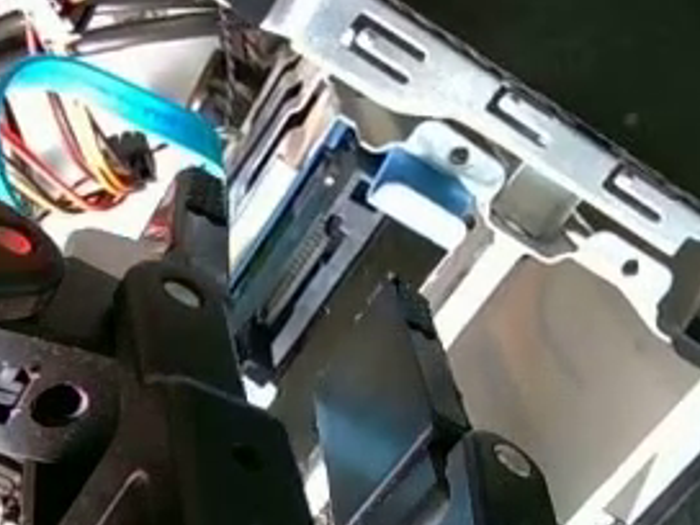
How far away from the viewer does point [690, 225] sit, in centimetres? 16.6 centimetres or so.
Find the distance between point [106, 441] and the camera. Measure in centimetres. Roughly 10.7 centimetres.
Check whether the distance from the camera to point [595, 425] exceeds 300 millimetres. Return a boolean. False
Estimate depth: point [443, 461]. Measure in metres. Maybe 0.127 metres.
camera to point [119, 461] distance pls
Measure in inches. Maybe 3.8 inches.
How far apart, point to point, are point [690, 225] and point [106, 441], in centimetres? Around 10.2 centimetres, point to point.
